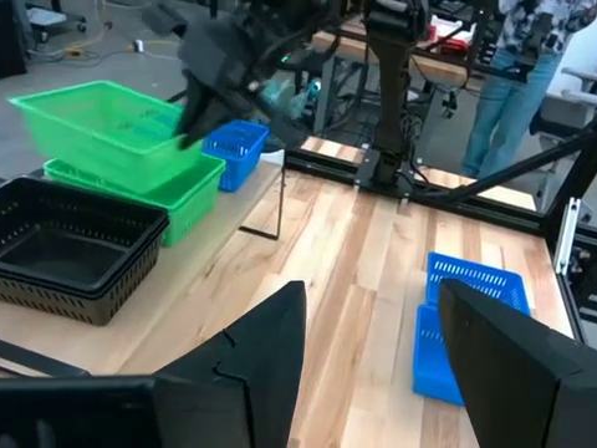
Prompt: How far ahead of your fingertips is the green basket at (175, 191), counting only the way the gripper faces in cm? Just the number.
Response: 32.8

Prompt: How far left/right must the TCP travel to sit in line with the green basket at (175, 191) in cm? Just the number. Positive means left.
Response: 18.4

